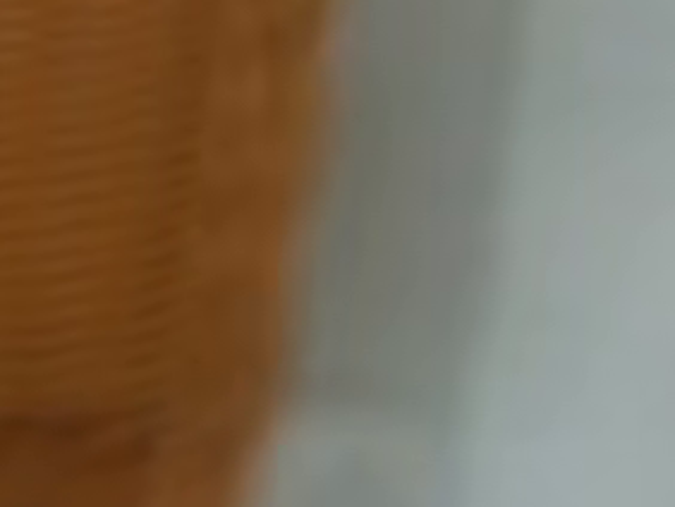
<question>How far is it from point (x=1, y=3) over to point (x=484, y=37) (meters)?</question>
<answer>0.130</answer>
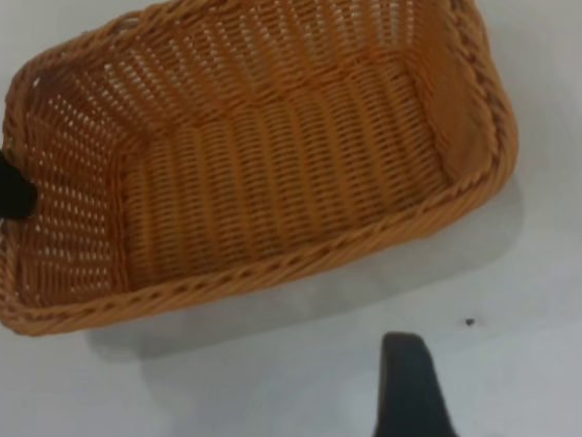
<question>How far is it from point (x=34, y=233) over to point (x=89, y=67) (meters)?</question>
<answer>0.112</answer>
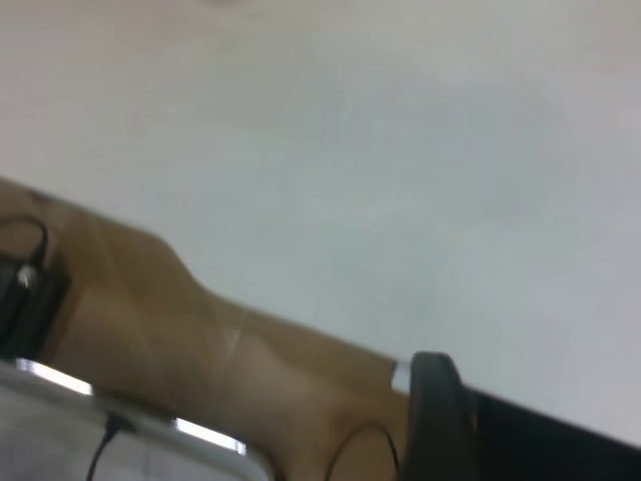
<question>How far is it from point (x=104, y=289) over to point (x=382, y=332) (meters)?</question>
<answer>0.809</answer>
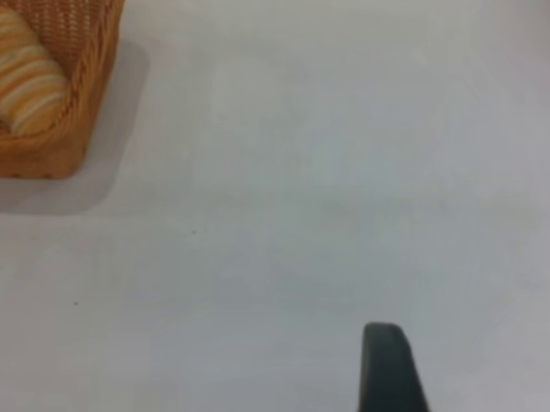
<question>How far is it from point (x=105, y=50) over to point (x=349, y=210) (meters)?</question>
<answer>0.241</answer>
